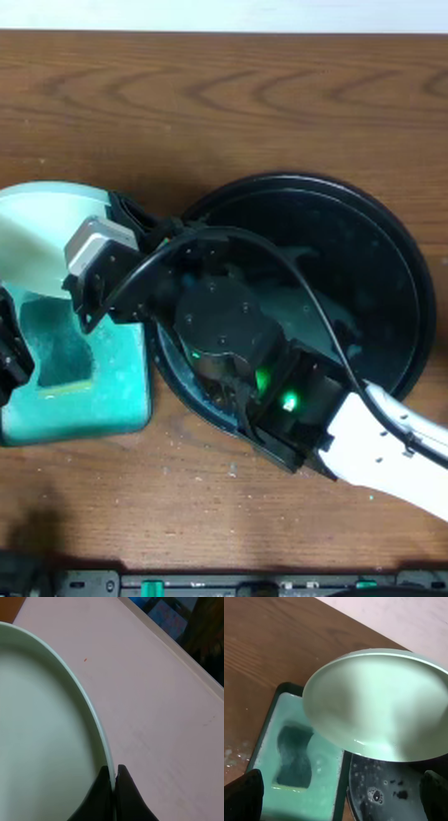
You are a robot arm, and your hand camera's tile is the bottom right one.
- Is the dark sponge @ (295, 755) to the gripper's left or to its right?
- The dark sponge @ (295, 755)? left.
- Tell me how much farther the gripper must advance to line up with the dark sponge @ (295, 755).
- 25.7 centimetres more.
